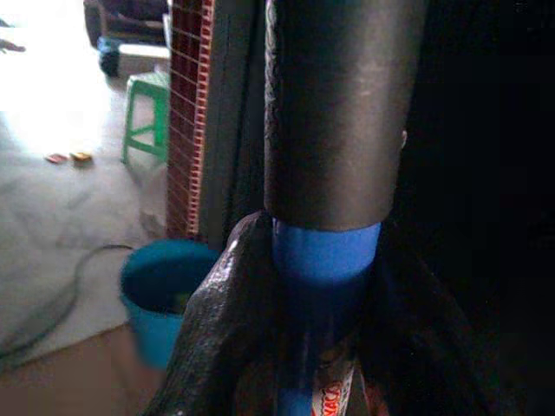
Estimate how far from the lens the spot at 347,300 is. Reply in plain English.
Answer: The distance between the lens and the spot at 347,300 is 7.0 centimeters.
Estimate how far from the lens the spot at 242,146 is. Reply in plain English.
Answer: The distance between the lens and the spot at 242,146 is 88.9 centimeters.
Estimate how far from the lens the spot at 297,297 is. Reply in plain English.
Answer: The distance between the lens and the spot at 297,297 is 7.0 centimeters.
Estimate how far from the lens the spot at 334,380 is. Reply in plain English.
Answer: The distance between the lens and the spot at 334,380 is 8.3 centimeters.
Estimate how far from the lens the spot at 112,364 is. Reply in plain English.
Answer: The distance between the lens and the spot at 112,364 is 86.3 centimeters.
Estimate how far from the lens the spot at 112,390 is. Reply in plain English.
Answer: The distance between the lens and the spot at 112,390 is 82.1 centimeters.
